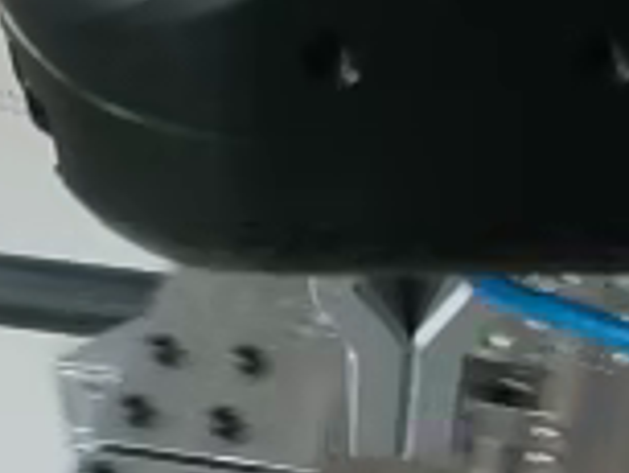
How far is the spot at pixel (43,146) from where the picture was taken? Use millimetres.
~1769 mm
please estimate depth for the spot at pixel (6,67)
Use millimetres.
~1796 mm
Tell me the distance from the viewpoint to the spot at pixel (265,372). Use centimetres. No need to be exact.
~41 cm
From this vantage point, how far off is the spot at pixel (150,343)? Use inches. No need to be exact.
~17 in
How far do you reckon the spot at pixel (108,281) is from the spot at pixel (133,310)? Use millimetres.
~17 mm
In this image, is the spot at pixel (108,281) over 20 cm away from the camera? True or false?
true
